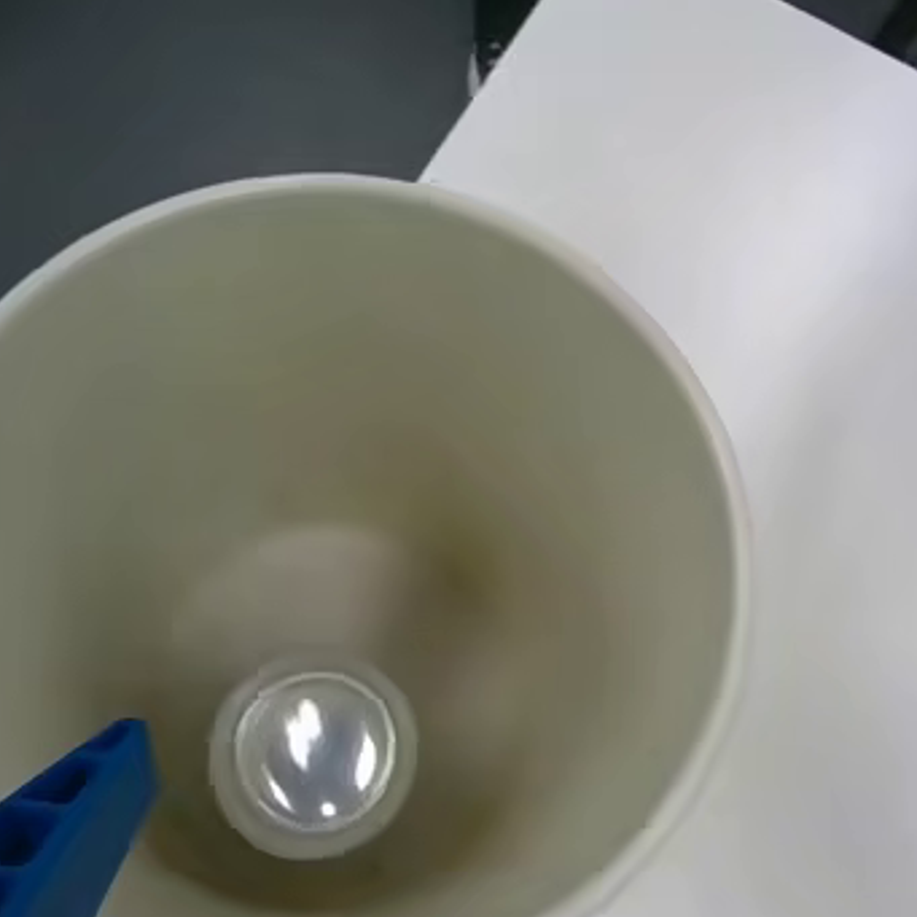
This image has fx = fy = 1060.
Please work out how wide the can is. Answer in centimeters. Tell me briefly.
About 7.7cm.

